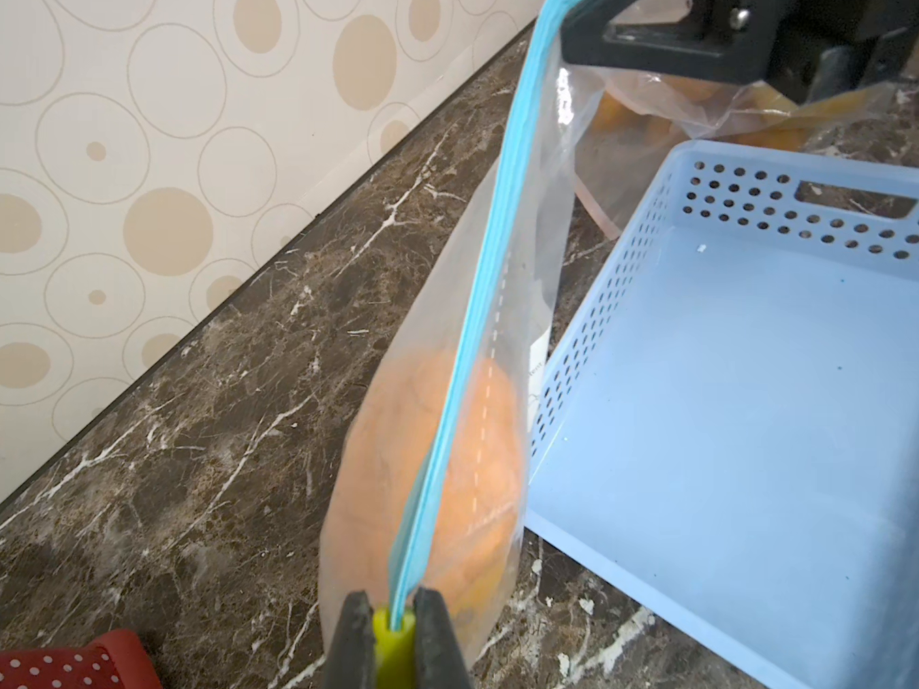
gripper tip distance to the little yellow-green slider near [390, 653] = 1.6 centimetres
